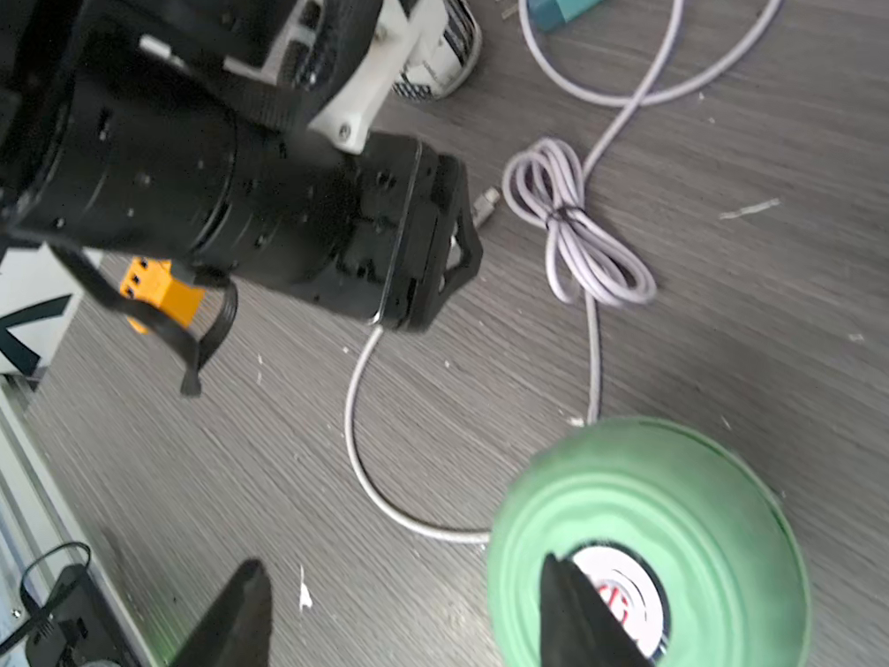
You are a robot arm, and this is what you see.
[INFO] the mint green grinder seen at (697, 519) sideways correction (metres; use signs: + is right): 0.07
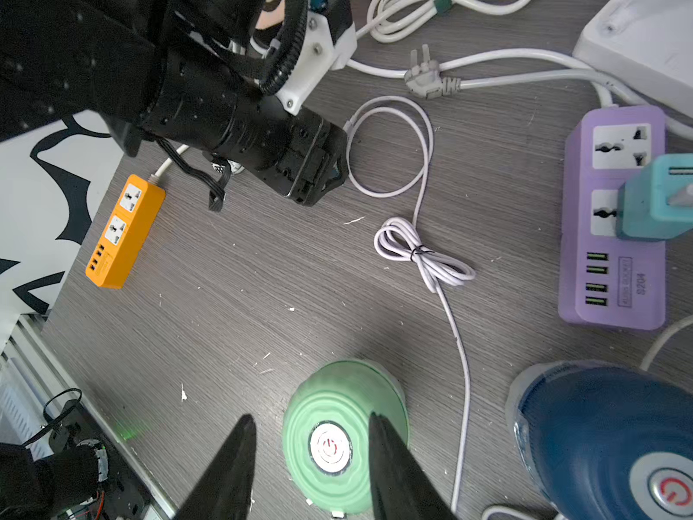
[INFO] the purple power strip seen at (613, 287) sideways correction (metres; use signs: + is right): 0.21
